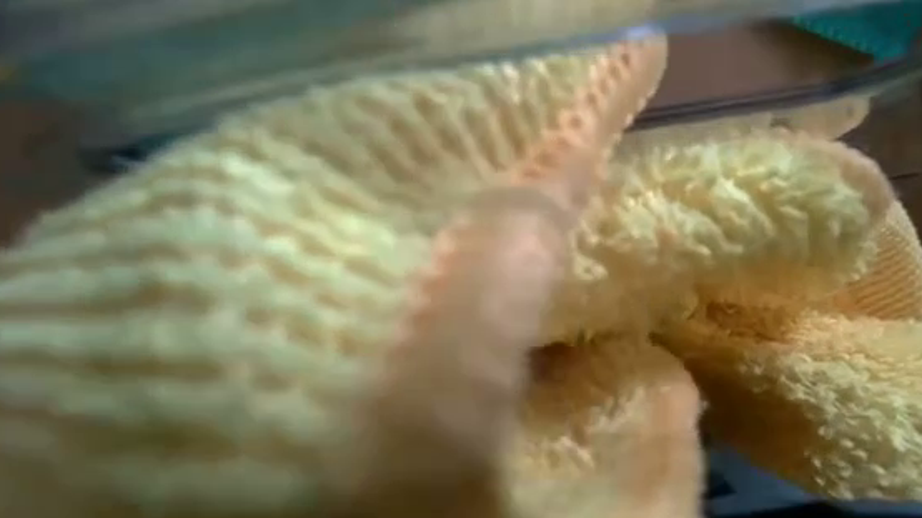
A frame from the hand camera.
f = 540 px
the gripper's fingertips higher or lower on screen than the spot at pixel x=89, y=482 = higher
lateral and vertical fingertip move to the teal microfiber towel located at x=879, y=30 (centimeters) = right 6.6, up 7.0
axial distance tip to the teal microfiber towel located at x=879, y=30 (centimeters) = 3.2
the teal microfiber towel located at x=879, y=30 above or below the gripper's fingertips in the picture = above
